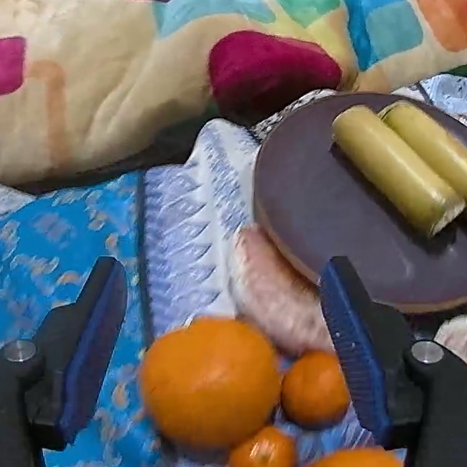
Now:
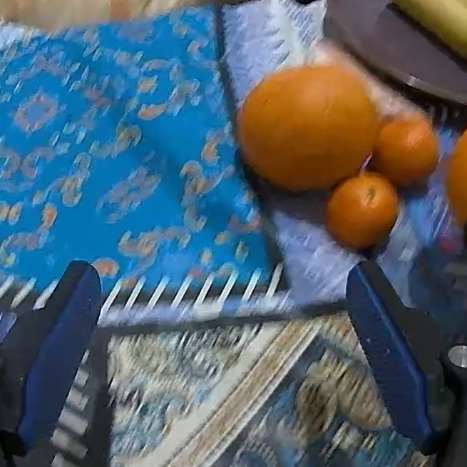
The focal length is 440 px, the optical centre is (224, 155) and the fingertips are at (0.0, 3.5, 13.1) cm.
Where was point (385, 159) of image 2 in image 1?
[291, 409]
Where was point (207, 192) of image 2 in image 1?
[119, 438]
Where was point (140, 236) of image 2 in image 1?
out of view
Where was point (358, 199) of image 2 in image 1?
[255, 461]
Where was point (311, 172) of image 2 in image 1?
[210, 437]
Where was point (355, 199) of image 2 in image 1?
[251, 461]
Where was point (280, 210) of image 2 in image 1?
[185, 459]
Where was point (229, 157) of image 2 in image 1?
[139, 400]
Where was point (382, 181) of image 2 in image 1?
[282, 437]
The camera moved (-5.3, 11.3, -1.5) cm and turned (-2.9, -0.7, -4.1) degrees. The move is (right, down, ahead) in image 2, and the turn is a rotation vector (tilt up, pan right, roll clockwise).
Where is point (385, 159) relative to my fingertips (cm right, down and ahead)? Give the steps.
Same point in image 1: (291, 409)
Lens distortion: too large to triangulate
Depth ≈ 20.8 cm
Right of the camera ≈ 8.0 cm
Down from the camera ≈ 0.2 cm
Offset = (right, down, depth) - fingertips = (8.0, 0.2, 20.8) - (0.0, 3.5, 13.1) = (8.0, -3.3, 7.7) cm
If I closed now, would that point be between the fingertips? no
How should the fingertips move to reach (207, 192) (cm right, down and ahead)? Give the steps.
Same point in image 1: (119, 438)
Lens distortion: too large to triangulate
Depth ≈ 20.8 cm
Right of the camera = (x - centre x) · depth / focal length = (207 - 224) · 20.8 / 440 = -0.8 cm
Down from the camera = (y - centre y) · depth / focal length = (192 - 155) · 20.8 / 440 = 1.7 cm
Offset = (right, down, depth) - fingertips = (-0.8, 1.7, 20.8) - (0.0, 3.5, 13.1) = (-0.8, -1.8, 7.7) cm
If I closed now, would that point be between the fingertips? no
